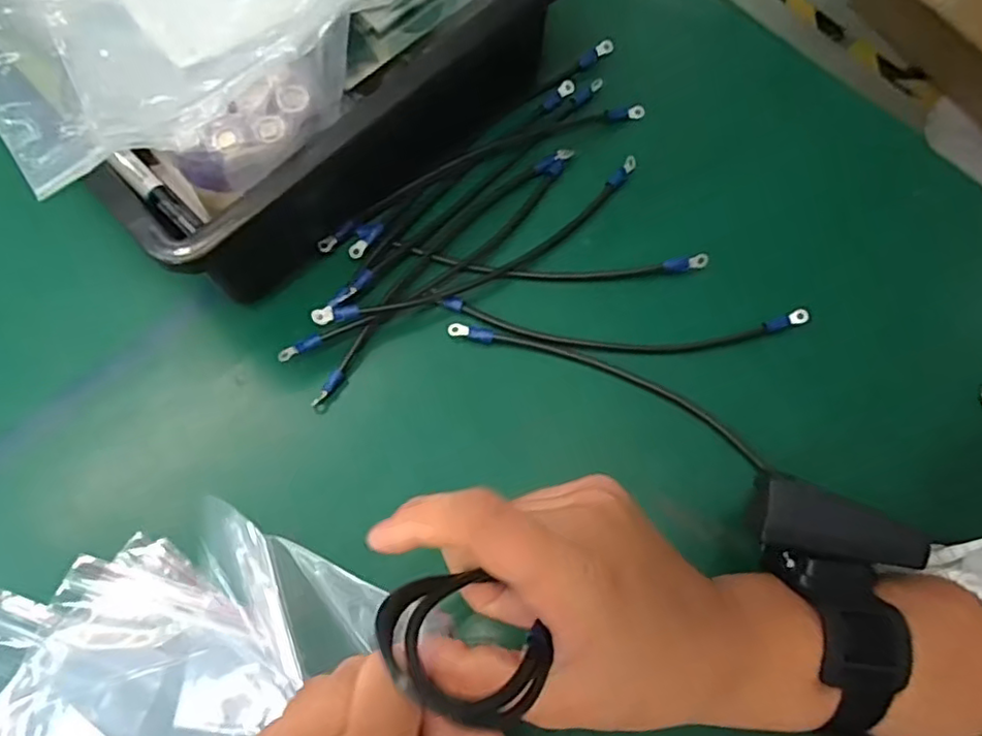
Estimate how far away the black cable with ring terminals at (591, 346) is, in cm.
37.6
